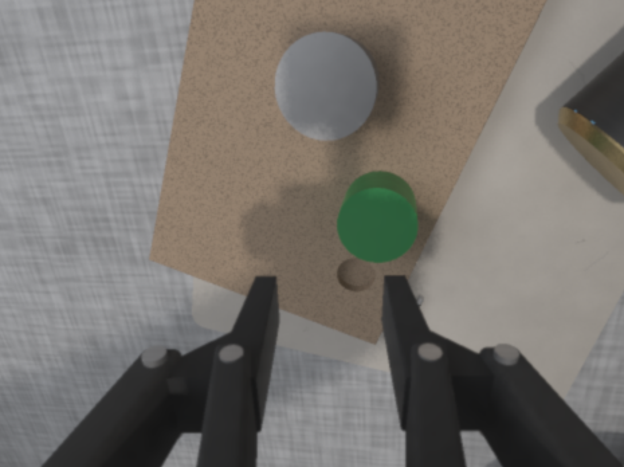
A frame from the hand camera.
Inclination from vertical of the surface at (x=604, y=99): 22°
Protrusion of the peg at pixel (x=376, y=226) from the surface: 2.8 centimetres
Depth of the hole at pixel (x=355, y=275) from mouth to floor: 0.7 centimetres
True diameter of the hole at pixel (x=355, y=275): 2.1 centimetres
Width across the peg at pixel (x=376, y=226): 3.6 centimetres
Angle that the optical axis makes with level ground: 64°
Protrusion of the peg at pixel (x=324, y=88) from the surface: 2.7 centimetres
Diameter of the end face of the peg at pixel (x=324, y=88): 4.2 centimetres
